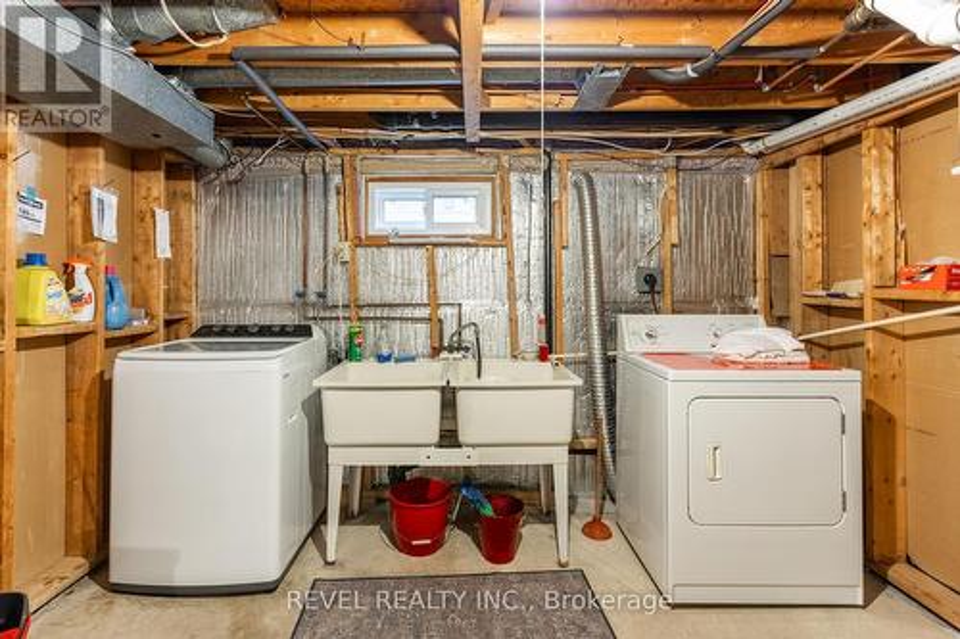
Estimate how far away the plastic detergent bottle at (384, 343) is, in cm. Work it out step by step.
Endpoints: (384, 328), (383, 363)
Real size ≈ 19.9 cm
Size in pixels = √((384 − 383)² + (363 − 328)²) = 35 px
Focal length ≈ 500 px
Depth = focal length × real size ÷ size in pixels = 500 × 19.9 ÷ 35 = 284.3 cm
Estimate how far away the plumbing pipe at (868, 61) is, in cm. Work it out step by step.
Endpoints: (815, 91), (910, 34)
Real size ≈ 41.3 cm
Size in pixels = √((910 − 815)² + (91 − 34)²) = 111 px
Depth = focal length × real size ÷ size in pixels = 500 × 41.3 ÷ 111 = 186.0 cm
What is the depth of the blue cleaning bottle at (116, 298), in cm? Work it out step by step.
Endpoints: (114, 266), (114, 330)
Real size ≈ 29.6 cm
Size in pixels = 330 − 266 = 64 px
Depth = focal length × real size ÷ size in pixels = 500 × 29.6 ÷ 64 = 231.2 cm
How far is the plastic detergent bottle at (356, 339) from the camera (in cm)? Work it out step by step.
Endpoints: (356, 321), (354, 361)
Real size ≈ 21.9 cm
Size in pixels = √((356 − 354)² + (361 − 321)²) = 40 px
Depth = focal length × real size ÷ size in pixels = 500 × 21.9 ÷ 40 = 273.8 cm
